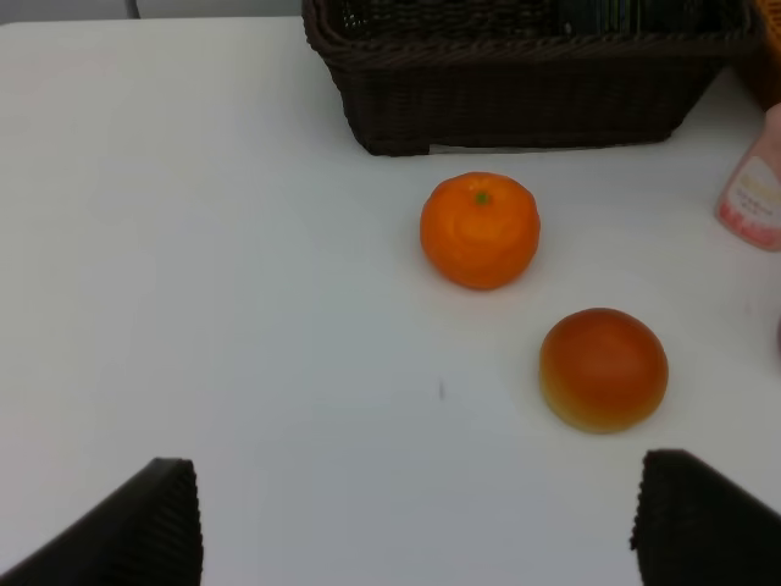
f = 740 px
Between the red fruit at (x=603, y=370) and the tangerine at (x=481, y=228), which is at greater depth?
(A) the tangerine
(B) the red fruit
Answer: A
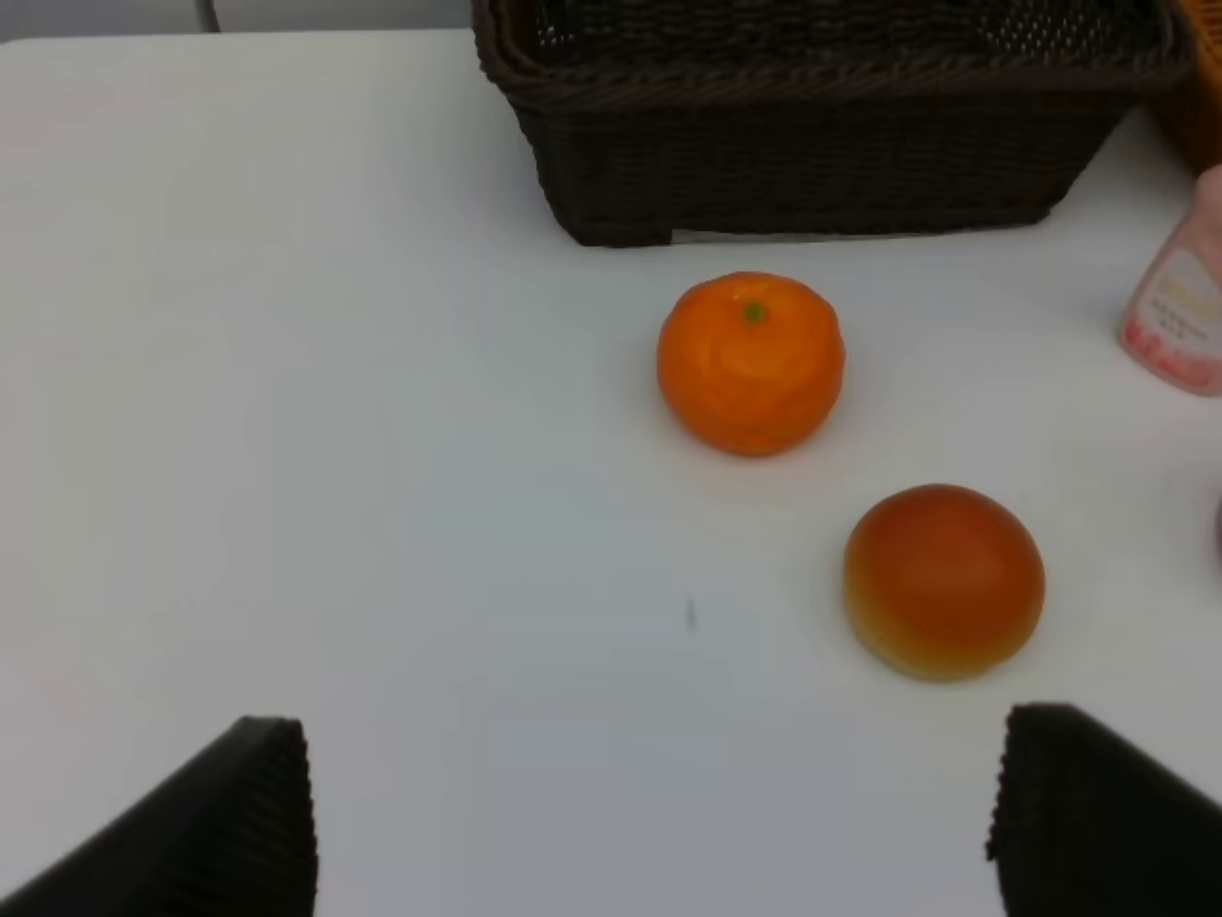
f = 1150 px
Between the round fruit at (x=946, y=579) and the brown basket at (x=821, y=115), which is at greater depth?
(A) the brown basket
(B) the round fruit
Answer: A
